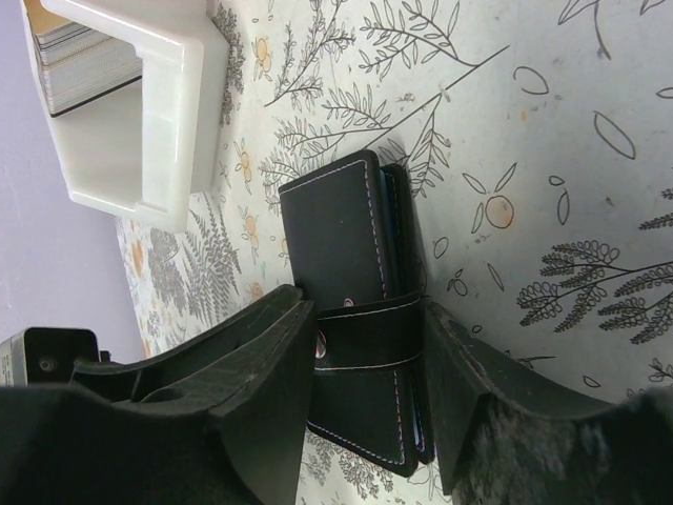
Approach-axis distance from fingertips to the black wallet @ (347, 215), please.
29 millimetres.
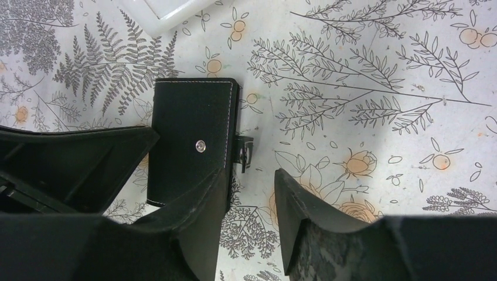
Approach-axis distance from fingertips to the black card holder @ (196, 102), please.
65 millimetres.
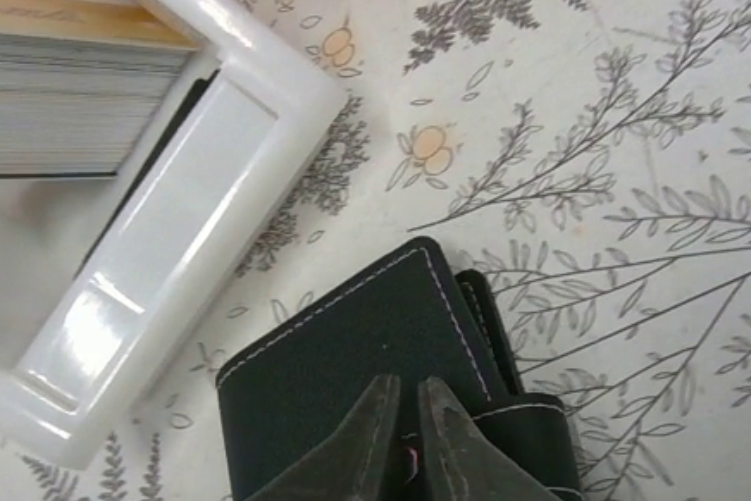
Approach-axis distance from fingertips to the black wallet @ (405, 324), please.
19 millimetres.
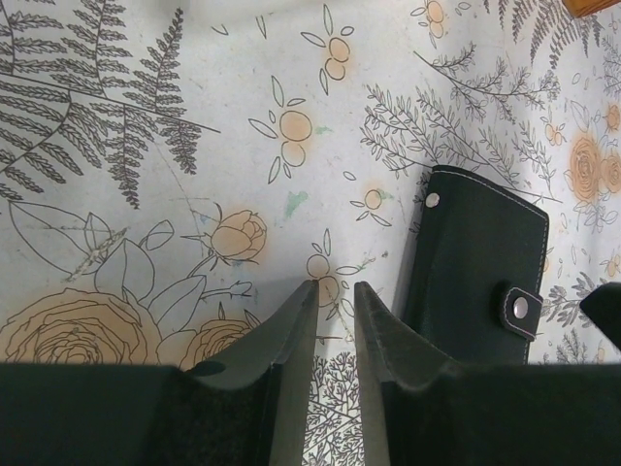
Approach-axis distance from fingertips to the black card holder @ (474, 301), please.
13 millimetres.
